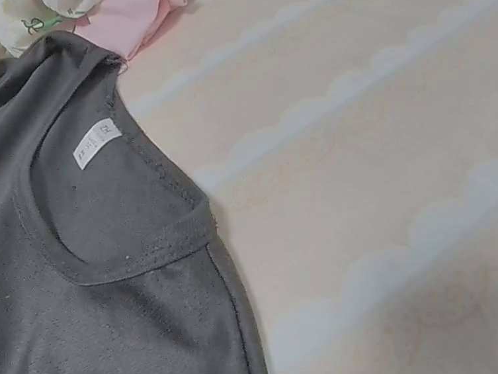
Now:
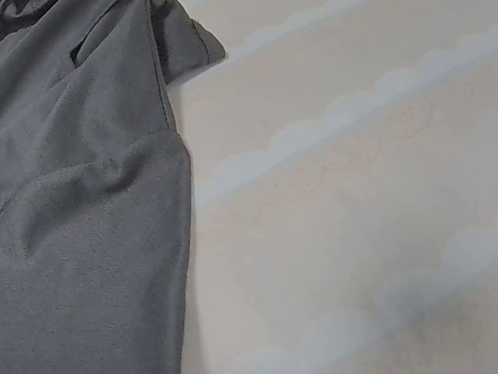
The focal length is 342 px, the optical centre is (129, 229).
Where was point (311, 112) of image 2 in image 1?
[322, 279]
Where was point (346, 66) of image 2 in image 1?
[366, 195]
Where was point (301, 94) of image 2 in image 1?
[308, 248]
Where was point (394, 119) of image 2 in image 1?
[434, 286]
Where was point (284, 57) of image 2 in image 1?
[281, 181]
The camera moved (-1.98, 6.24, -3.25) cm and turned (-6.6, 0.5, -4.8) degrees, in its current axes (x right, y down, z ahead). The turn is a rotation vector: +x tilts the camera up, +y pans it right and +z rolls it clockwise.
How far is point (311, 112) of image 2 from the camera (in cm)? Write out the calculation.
Same point in image 1: (322, 279)
Lens distortion: too large to triangulate
Estimated depth ≈ 13.9 cm
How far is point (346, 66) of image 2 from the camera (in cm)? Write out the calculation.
Same point in image 1: (366, 195)
Lens distortion: too large to triangulate
Estimated depth ≈ 14.1 cm
